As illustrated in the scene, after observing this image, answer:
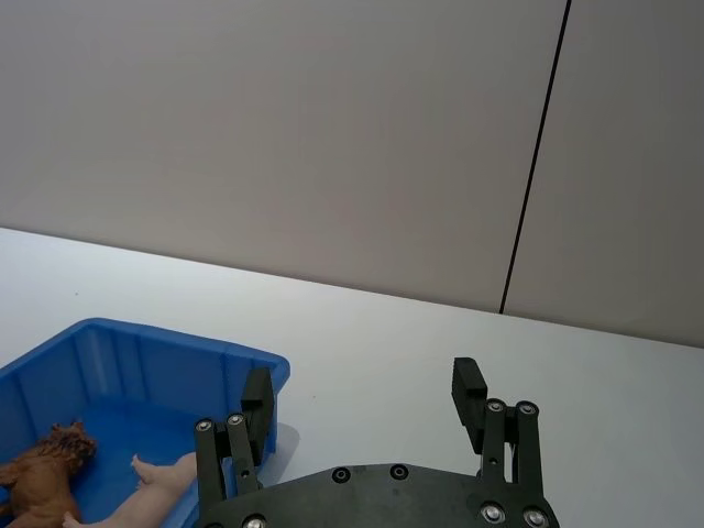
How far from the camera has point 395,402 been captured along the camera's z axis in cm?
38.5

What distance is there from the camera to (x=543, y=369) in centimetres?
44.1

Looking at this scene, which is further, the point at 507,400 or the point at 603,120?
the point at 603,120

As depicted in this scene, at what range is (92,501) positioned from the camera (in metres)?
0.28

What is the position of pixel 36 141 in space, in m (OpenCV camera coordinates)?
(-0.452, -0.178, 0.618)

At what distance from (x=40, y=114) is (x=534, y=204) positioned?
0.67 metres

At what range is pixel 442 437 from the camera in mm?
350

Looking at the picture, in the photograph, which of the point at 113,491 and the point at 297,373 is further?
the point at 297,373

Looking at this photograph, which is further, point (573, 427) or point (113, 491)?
point (573, 427)

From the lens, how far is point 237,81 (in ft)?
1.70

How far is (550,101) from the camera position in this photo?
1.462 ft

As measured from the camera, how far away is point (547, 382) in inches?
16.64

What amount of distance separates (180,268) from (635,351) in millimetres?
572

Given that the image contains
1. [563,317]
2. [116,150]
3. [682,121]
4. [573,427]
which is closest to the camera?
[573,427]

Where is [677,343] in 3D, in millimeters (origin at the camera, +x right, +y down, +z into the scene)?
(381, 93, 501)

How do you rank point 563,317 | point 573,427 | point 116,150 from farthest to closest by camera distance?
point 116,150 → point 563,317 → point 573,427

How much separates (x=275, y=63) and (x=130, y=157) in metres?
0.25

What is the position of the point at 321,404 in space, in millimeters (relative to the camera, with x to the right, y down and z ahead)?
(-25, 122, 377)

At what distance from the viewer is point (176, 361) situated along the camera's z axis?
33.1 centimetres

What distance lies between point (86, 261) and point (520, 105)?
0.59m

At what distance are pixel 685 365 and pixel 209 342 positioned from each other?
485mm

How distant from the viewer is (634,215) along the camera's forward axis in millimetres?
461

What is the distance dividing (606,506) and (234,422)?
29.3 cm
